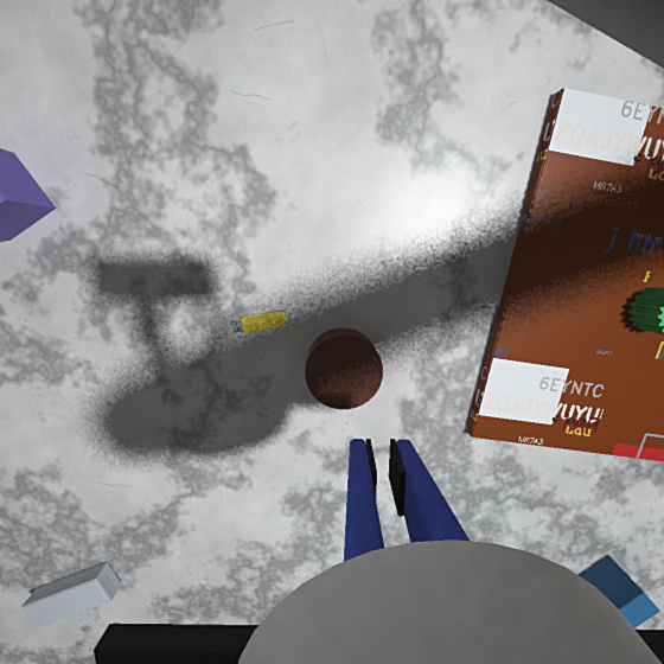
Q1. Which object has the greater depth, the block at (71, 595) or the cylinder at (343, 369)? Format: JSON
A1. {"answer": "block"}

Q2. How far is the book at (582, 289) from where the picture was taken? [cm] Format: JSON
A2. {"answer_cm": 25.0}

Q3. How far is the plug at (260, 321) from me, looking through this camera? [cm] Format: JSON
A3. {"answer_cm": 25.0}

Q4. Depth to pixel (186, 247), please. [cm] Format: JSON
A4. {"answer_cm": 24.3}

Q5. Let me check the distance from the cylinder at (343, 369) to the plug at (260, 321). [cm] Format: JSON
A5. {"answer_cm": 6.7}

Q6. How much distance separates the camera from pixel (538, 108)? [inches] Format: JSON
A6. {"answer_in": 9.1}

